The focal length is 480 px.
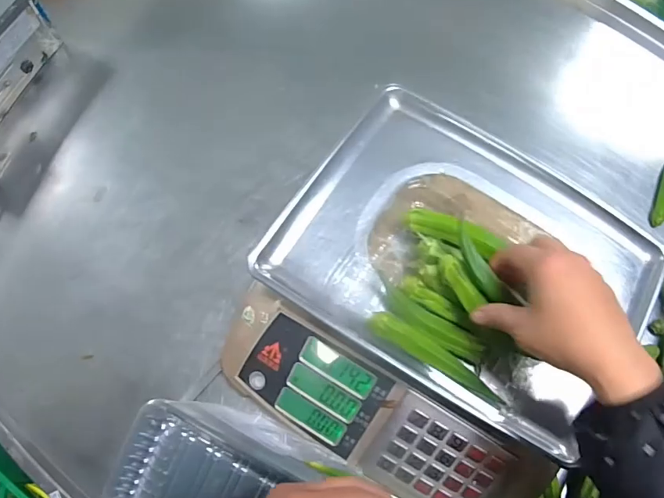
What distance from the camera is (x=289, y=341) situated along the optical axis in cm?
44.1

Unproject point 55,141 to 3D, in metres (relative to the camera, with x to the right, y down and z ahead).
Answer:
(-0.436, -0.181, 0.659)

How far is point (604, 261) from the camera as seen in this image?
41.2 centimetres

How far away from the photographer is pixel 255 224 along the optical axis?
564 mm

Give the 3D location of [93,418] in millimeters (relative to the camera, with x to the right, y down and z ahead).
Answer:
(-289, 190, 496)

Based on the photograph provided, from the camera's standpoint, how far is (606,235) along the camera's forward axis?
1.349 feet

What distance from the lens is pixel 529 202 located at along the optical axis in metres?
0.430

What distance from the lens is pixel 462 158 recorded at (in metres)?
0.450

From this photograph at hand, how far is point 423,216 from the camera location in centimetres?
39.3

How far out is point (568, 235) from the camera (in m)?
0.417

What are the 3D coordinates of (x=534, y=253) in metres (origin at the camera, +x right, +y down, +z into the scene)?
(0.134, 0.001, 0.301)

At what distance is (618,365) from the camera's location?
9.27 inches
